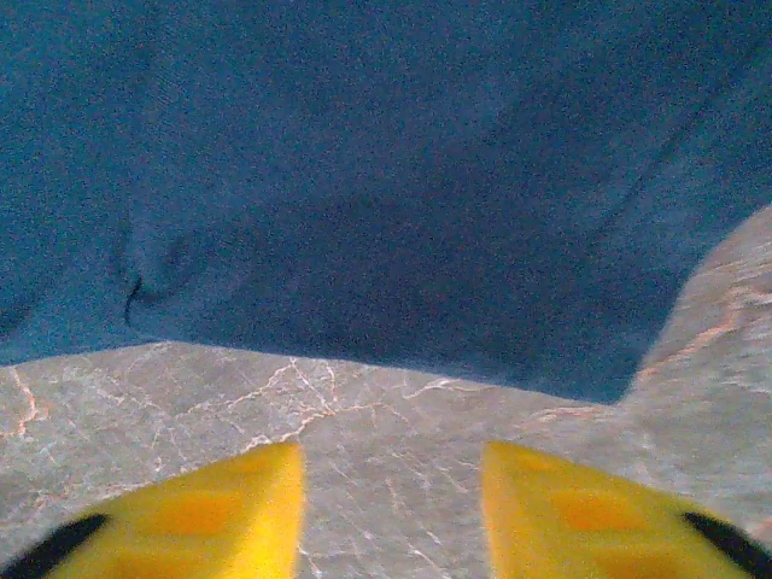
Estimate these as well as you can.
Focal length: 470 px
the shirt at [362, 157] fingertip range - 7 centimetres
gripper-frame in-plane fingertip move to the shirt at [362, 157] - 1 centimetre to the left and 5 centimetres up
